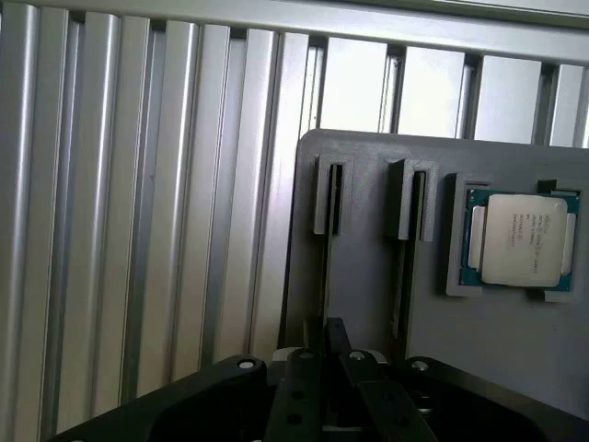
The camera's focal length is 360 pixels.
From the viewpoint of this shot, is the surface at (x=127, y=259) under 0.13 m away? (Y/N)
N
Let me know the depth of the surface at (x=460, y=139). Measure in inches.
Approximately 7 in
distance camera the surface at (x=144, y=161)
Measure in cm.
Approximately 18 cm
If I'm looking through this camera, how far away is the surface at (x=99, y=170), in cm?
Approximately 18 cm
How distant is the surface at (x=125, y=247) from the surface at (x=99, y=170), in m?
Approximately 0.04 m
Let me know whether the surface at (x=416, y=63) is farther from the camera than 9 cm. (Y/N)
Y
